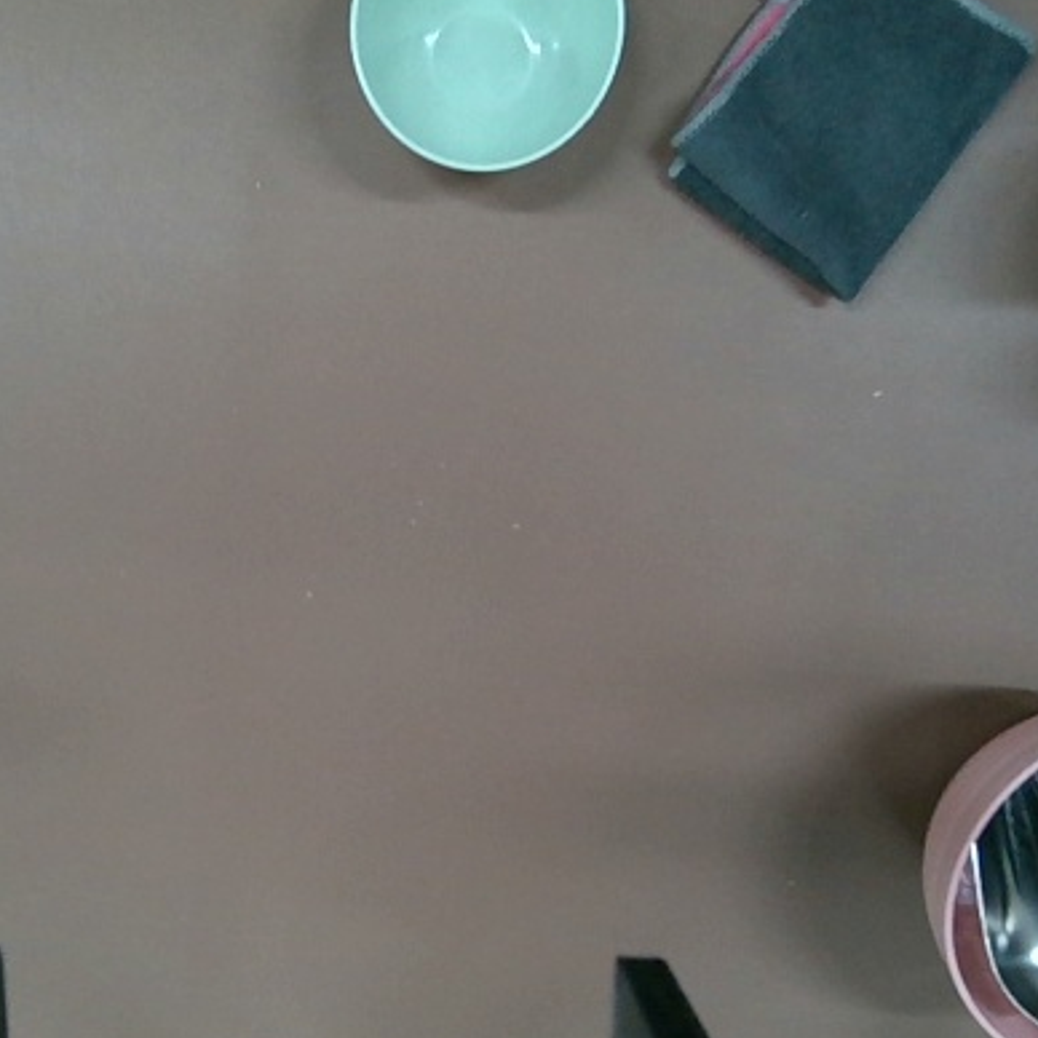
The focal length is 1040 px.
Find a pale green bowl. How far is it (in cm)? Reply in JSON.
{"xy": [482, 57], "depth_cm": 49.2}
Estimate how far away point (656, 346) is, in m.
0.53
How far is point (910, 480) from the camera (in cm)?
53.8
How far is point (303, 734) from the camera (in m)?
0.59
